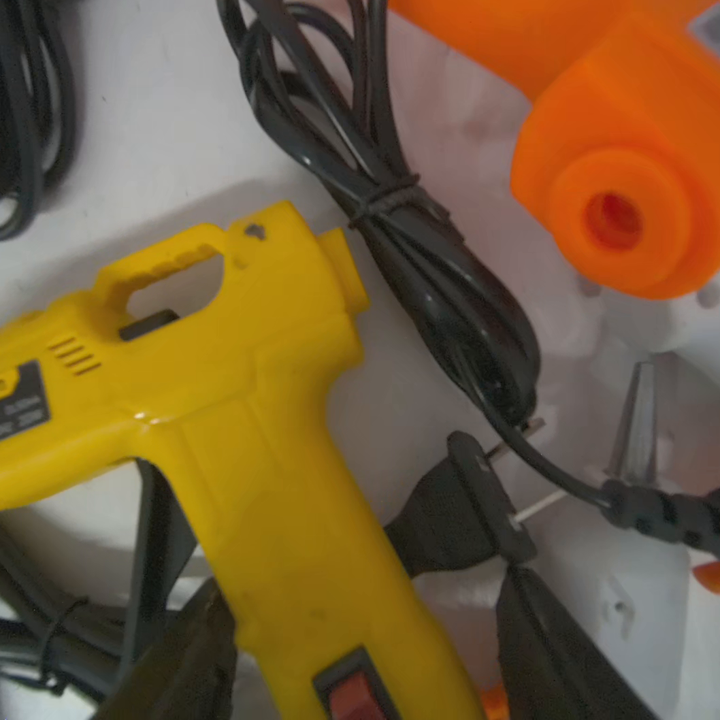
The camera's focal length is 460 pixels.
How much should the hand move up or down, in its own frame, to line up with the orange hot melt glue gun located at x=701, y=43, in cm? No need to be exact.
Go 9 cm up.
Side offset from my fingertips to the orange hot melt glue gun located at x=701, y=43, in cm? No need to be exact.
Approximately 5 cm to the right.
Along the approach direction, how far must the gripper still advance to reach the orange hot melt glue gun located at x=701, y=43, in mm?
It's 14 mm.
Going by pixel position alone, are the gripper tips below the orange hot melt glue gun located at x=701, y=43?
Yes.
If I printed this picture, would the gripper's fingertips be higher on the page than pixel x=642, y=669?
Yes.
